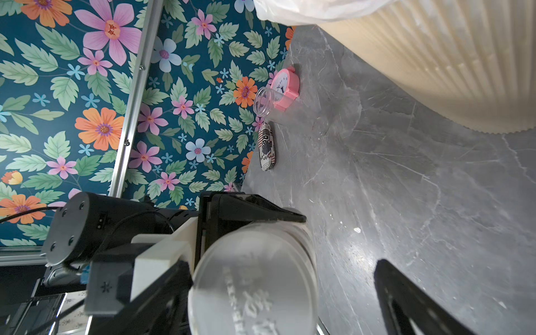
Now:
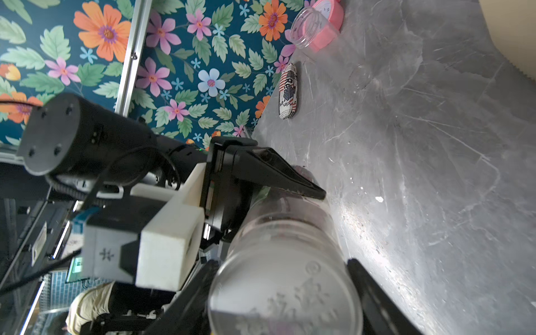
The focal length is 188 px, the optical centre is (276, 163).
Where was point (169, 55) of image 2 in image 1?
[158, 136]
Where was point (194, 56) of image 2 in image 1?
[181, 132]
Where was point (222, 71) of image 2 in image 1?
[207, 139]
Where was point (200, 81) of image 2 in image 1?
[188, 151]
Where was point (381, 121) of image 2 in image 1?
[343, 160]
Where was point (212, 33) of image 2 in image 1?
[194, 111]
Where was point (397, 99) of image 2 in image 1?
[351, 140]
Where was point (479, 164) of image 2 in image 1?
[423, 183]
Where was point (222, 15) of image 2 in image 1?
[201, 96]
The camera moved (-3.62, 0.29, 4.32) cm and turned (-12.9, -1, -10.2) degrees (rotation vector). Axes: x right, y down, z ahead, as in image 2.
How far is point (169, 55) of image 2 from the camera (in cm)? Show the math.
Match in image 1: (158, 136)
Lens distortion: small, but non-square pixels can throw off triangulation
Depth by eye ≈ 55.1 cm
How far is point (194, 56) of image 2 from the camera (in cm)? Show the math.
Match in image 1: (181, 132)
Lens distortion: small, but non-square pixels can throw off triangulation
Depth by eye ≈ 57.5 cm
